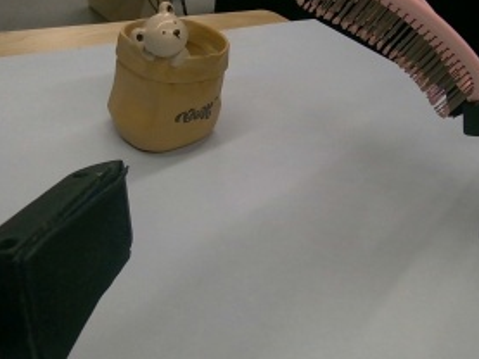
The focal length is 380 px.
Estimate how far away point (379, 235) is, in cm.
26.8
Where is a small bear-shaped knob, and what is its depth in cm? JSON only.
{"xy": [159, 37], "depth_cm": 22.0}
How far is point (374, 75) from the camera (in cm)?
51.6
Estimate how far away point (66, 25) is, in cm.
173.1
